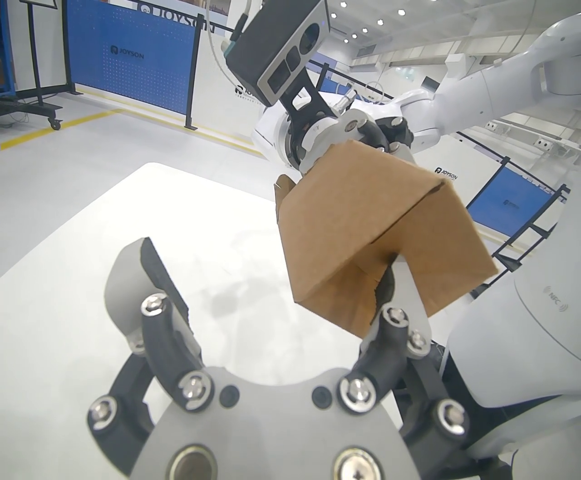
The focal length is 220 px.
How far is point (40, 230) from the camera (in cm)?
100.1
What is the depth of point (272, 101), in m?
0.15
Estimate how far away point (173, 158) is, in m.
2.04
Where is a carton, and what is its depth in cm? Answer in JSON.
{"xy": [363, 227], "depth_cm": 9.2}
